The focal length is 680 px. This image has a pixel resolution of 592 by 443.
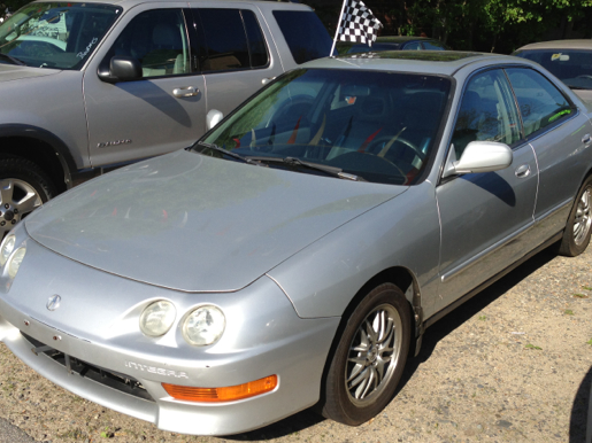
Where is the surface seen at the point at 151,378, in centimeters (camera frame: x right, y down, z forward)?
(-56, 61, 262)

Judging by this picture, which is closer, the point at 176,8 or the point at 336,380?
the point at 336,380

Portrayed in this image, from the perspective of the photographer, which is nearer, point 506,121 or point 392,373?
point 392,373

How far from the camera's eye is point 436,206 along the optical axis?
3505mm

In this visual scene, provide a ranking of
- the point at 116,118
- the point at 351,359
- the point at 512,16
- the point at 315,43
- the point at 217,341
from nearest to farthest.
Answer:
the point at 217,341 → the point at 351,359 → the point at 116,118 → the point at 315,43 → the point at 512,16

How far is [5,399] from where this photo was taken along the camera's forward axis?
3.37m

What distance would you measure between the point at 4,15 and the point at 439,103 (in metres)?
13.3

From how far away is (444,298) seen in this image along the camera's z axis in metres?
3.72

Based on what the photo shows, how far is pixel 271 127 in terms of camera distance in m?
4.20

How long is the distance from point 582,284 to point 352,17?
386 centimetres

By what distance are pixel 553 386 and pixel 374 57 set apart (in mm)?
2297

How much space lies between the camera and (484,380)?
3751 millimetres

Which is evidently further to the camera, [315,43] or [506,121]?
[315,43]

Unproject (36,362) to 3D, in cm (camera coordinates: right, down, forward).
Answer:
(-118, 64, 305)

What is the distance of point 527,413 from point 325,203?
1.47 meters

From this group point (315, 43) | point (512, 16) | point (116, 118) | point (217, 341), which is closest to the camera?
point (217, 341)

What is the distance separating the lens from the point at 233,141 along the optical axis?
421 cm

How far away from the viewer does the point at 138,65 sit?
17.3 feet

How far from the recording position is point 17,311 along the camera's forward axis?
293 cm

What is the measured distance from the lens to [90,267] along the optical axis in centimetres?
288

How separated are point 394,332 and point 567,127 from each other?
247cm

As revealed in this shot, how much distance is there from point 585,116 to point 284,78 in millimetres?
2386

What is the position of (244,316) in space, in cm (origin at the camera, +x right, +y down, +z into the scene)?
(-20, 36, 260)
